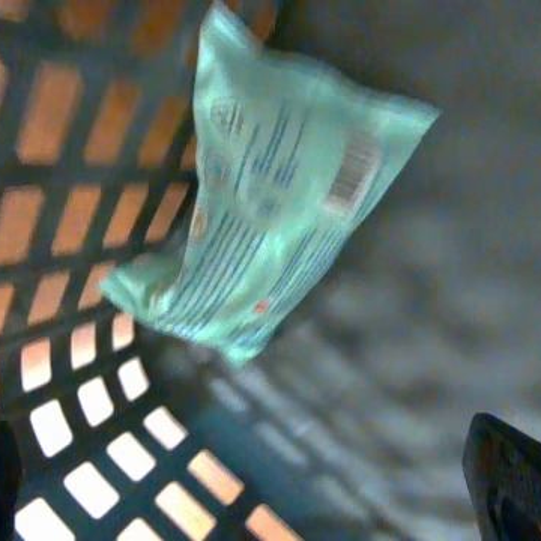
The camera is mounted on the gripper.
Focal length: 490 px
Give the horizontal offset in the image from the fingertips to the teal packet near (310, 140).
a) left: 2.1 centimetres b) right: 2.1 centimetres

b

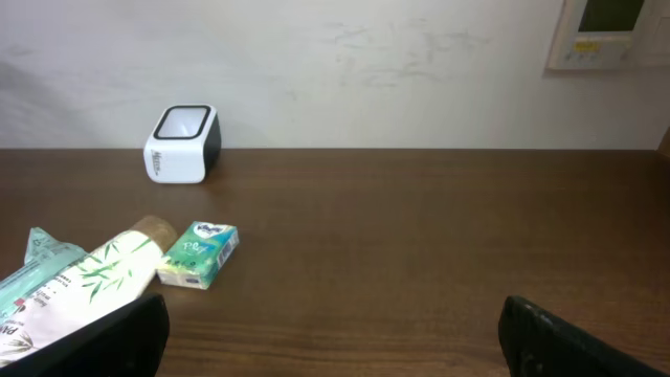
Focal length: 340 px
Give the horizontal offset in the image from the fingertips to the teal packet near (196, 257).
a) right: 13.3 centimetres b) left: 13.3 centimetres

b

